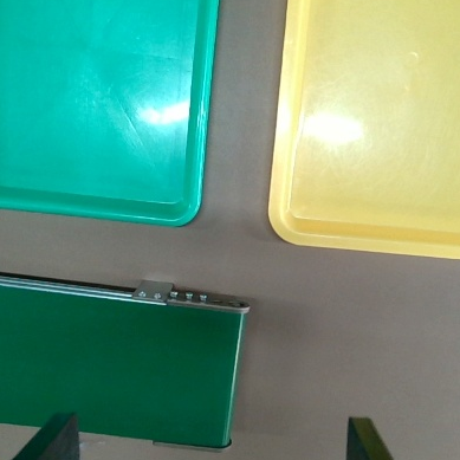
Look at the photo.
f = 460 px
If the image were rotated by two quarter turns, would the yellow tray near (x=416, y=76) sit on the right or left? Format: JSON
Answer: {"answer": "left"}
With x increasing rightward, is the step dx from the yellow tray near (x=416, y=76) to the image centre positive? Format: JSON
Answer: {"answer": "no"}
